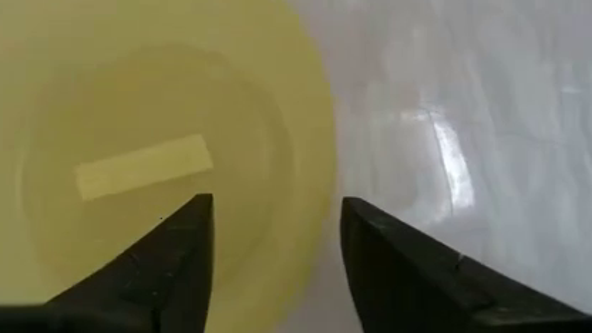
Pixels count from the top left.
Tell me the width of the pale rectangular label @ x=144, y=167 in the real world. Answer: Maybe 0.013 m.
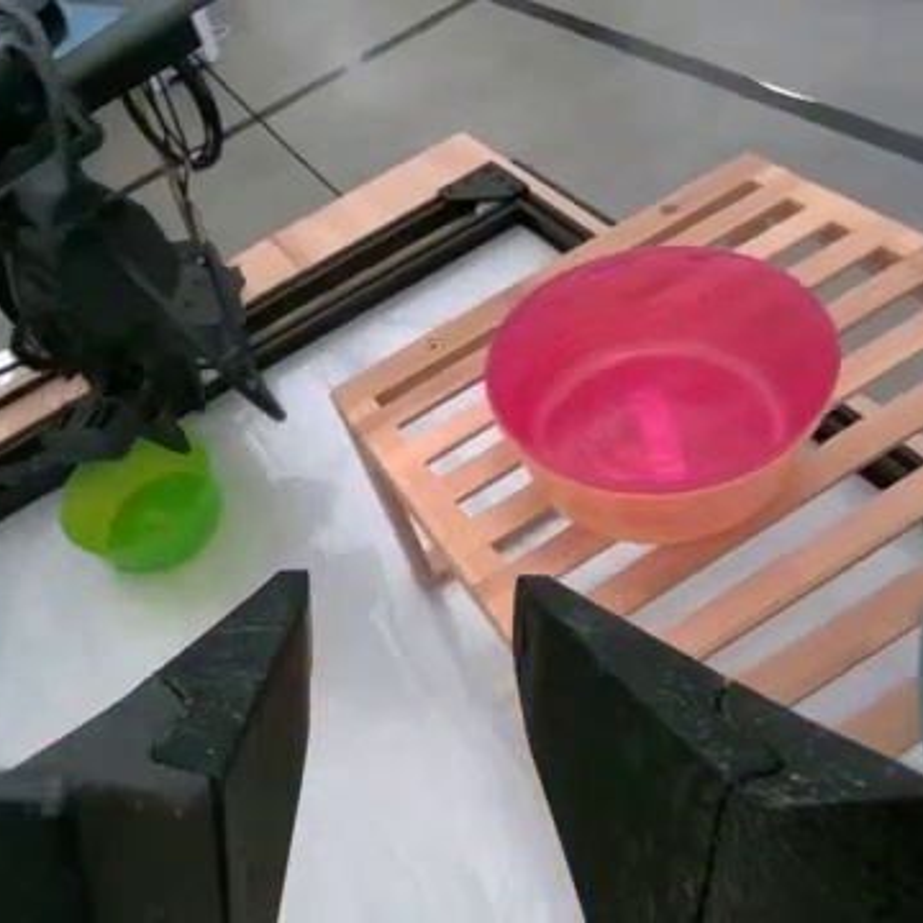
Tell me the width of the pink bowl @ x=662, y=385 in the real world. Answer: Maybe 0.116 m.
